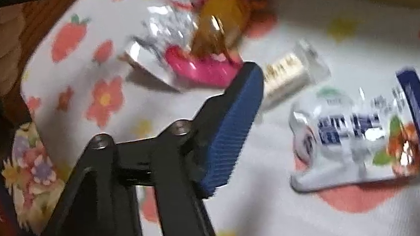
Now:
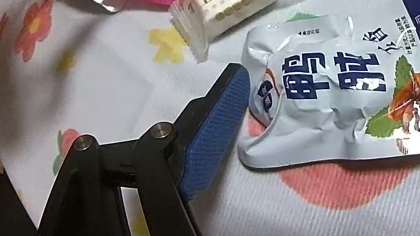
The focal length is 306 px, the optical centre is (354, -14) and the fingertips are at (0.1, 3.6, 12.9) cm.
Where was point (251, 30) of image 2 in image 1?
[294, 102]
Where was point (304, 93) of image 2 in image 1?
[332, 140]
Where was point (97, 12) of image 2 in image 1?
[166, 91]
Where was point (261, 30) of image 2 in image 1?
[301, 102]
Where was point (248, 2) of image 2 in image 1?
[289, 83]
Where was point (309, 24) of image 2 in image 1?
[333, 96]
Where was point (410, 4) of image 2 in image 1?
[401, 78]
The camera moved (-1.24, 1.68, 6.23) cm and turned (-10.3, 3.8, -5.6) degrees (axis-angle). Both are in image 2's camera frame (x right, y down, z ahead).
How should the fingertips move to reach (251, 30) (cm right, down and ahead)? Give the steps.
Same point in image 1: (294, 102)
Lens distortion: too large to triangulate
Depth by eye ≈ 12.3 cm
Right of the camera ≈ -4.3 cm
Down from the camera ≈ 1.9 cm
From the fingertips = (right, down, depth) − fingertips = (-4.3, 1.9, 12.3) − (0.1, 3.6, 12.9) = (-4.4, -1.7, -0.6) cm
Would closing now pinch that exact spot? no
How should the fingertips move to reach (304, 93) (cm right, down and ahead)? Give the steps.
Same point in image 1: (332, 140)
Lens distortion: too large to triangulate
Depth by eye ≈ 9.7 cm
Right of the camera ≈ -1.7 cm
Down from the camera ≈ 3.6 cm
From the fingertips = (right, down, depth) − fingertips = (-1.7, 3.6, 9.7) − (0.1, 3.6, 12.9) = (-1.8, 0.0, -3.2) cm
Would closing now pinch that exact spot? maybe
